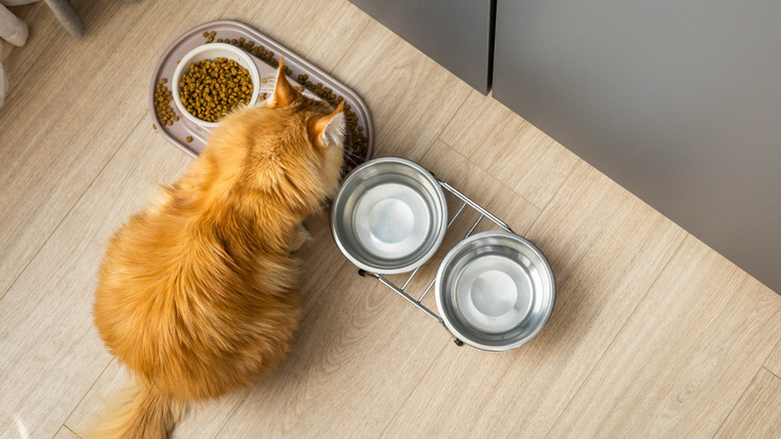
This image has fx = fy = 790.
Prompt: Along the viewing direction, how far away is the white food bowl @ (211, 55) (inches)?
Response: Looks like 42.0 inches.

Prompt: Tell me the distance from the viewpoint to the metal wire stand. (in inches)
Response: Roughly 40.4 inches from the viewpoint.

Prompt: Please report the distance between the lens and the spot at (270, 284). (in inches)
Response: It's 36.1 inches away.

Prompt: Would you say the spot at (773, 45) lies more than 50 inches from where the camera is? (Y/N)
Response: N

